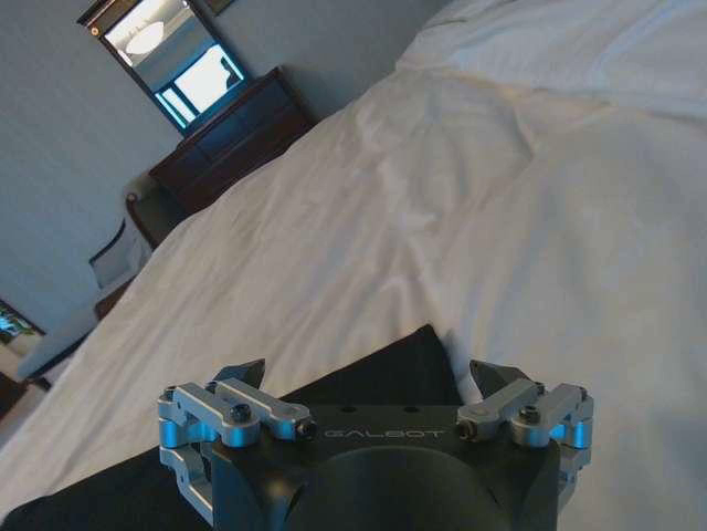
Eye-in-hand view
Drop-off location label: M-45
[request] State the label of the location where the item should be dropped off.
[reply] M-45
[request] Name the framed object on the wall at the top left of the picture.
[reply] a mirror
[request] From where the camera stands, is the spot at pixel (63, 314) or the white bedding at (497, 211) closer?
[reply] The white bedding at (497, 211)
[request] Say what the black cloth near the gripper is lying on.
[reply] the bed
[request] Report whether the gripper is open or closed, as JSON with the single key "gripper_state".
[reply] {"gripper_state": "open"}
